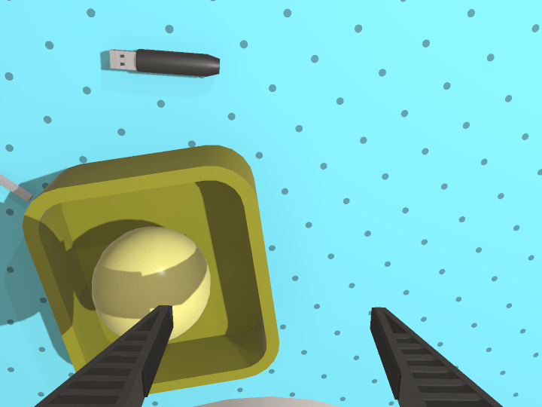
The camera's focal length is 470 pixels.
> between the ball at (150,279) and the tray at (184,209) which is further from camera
the tray
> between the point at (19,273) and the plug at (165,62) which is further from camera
the point at (19,273)
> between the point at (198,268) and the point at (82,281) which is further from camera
the point at (82,281)
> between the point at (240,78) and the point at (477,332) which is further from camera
the point at (477,332)
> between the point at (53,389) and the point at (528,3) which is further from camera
the point at (53,389)
